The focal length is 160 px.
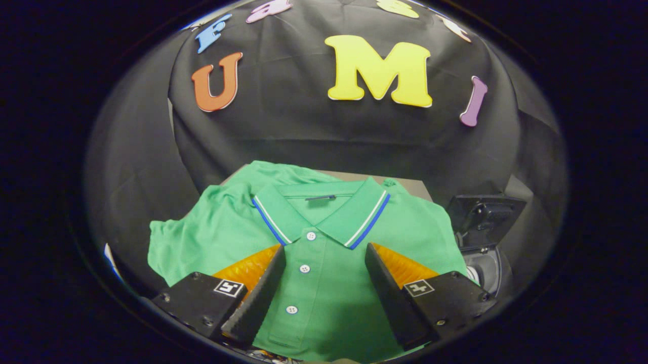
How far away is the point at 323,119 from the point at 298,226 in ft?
1.595

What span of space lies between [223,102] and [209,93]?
0.112 m

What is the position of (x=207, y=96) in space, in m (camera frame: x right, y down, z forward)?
(-0.542, -0.453, 0.456)

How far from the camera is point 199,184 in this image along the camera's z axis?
2.435ft

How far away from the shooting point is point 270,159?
2.226 feet

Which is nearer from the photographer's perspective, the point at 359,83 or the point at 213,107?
the point at 359,83

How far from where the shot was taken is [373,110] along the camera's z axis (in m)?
0.497

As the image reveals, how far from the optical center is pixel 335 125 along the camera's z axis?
21.70 inches

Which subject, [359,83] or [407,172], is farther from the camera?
[407,172]

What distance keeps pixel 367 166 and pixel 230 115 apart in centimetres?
64.1

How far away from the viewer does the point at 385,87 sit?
1.384 feet

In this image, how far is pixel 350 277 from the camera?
0.123 m

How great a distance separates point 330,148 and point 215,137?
1.807ft

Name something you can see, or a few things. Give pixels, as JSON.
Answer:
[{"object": "washing machine", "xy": [483, 237]}, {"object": "green polo shirt", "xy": [324, 227]}]

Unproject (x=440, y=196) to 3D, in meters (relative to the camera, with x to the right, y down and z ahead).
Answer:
(0.620, 0.080, 0.750)

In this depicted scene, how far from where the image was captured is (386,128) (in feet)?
1.768

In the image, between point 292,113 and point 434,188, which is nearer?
point 292,113

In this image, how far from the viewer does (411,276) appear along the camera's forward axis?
8.0cm
